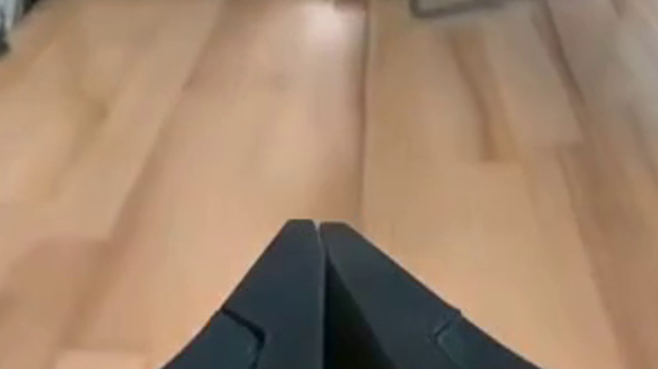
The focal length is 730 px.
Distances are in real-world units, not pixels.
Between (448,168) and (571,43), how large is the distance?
0.202 m

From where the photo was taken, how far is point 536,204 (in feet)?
1.344

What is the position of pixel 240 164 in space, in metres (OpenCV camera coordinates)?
(-0.055, -0.013, 0.449)

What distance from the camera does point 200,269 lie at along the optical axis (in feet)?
1.219

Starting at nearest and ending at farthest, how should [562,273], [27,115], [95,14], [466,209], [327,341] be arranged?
[327,341] → [562,273] → [466,209] → [27,115] → [95,14]

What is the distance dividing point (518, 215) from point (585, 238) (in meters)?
0.035

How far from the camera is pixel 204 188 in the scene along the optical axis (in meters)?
0.429

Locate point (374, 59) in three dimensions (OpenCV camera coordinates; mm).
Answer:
(34, -98, 564)

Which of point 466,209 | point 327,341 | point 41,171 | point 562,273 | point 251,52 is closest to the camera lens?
point 327,341

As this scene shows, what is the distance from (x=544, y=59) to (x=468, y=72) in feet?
0.199

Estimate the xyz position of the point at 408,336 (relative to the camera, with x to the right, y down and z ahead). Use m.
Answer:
(0.007, 0.014, 0.072)

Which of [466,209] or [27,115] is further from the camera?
[27,115]

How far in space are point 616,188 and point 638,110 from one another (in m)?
0.093

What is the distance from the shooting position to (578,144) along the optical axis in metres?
0.457

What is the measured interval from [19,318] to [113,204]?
0.094 m

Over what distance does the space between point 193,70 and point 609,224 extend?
1.056 ft

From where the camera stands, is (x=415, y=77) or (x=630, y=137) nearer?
(x=630, y=137)

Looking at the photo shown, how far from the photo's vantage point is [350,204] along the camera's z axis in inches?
16.27

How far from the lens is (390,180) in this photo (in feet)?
1.413

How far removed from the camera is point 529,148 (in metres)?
0.453

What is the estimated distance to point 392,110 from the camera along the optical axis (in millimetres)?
497

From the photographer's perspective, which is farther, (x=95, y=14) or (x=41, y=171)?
(x=95, y=14)

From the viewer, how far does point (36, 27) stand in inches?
25.48
